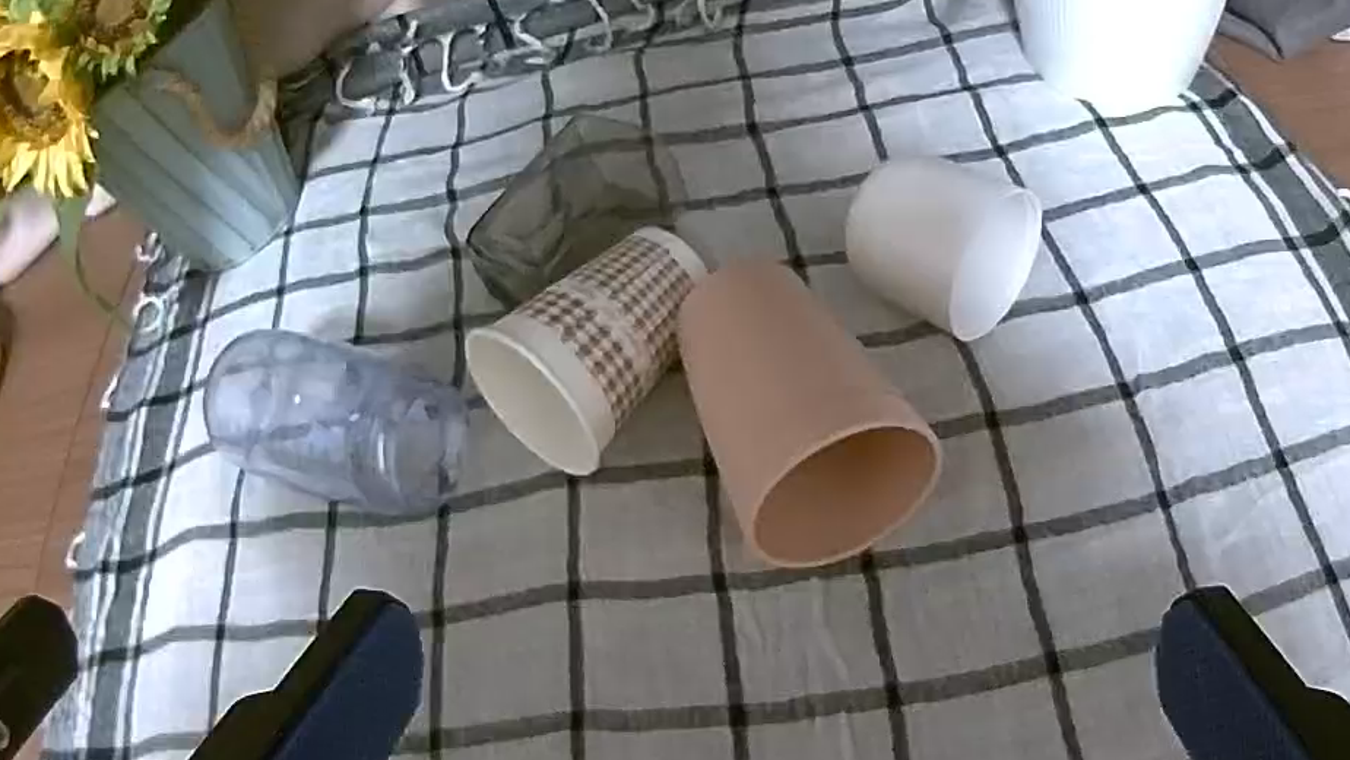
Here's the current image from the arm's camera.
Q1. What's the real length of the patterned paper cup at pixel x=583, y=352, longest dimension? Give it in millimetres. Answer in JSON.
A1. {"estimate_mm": 109}

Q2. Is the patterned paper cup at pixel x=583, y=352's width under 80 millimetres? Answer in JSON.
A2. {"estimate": true}

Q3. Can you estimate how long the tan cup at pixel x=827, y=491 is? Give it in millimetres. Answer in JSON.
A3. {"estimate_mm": 120}

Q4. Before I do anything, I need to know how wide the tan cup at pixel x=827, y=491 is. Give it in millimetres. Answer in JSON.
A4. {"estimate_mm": 66}

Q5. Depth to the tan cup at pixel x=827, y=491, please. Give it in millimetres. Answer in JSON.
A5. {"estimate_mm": 346}

